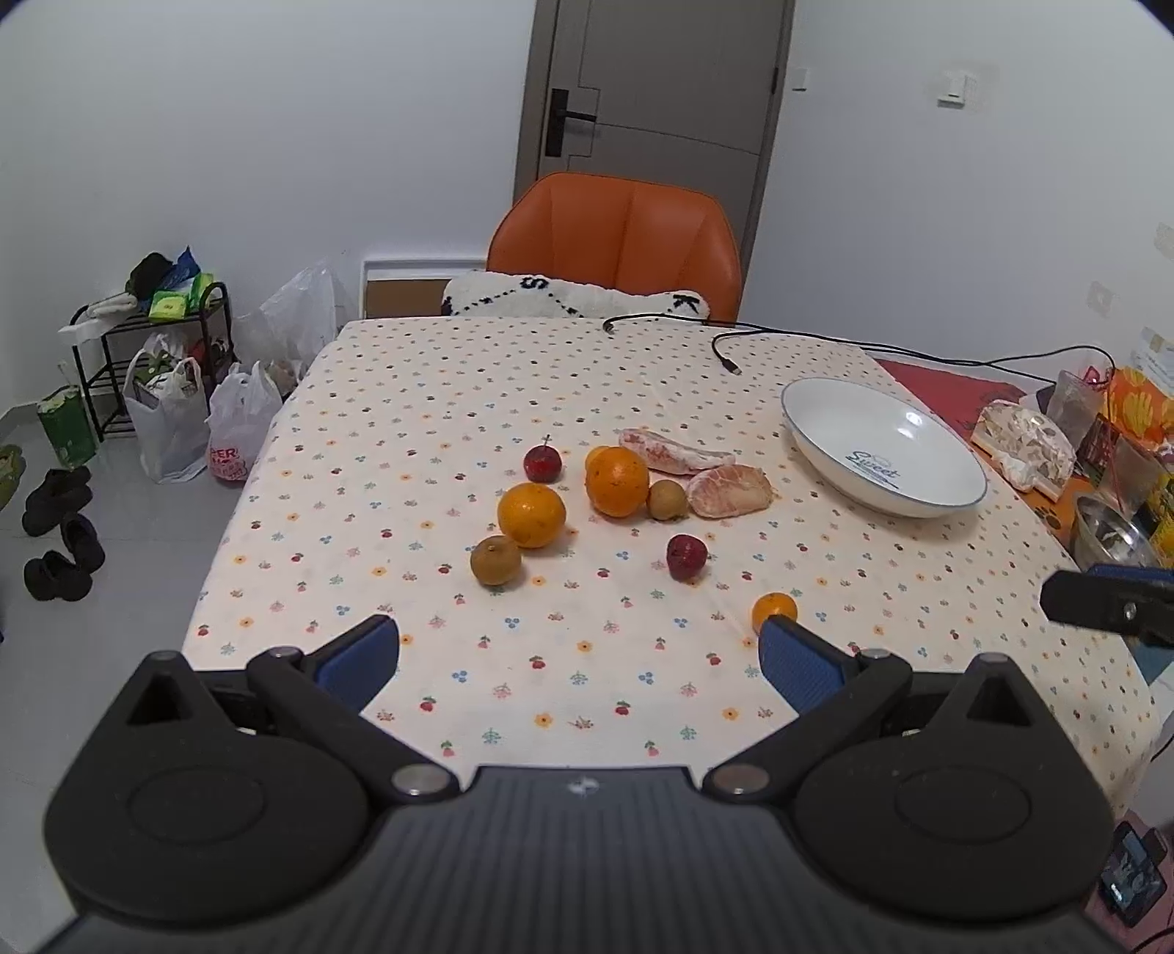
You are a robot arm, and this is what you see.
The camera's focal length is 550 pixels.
Query: To drag a cursor across this photo from the red fruit near x=687, y=555 to the brownish-green round fruit near x=495, y=561, which way would you move the mouse, right or left?
Options: left | right
Result: left
Query: To crop this photo so the red fruit near x=687, y=555 is cut out but the brownish-green round fruit near x=495, y=561 stays in, which side should be trimmed: left or right?
Options: right | left
Result: right
Query: Which way should the white plate near x=890, y=455 slide to get farther from the centre of the photo, left or right?
Options: left | right
Result: right
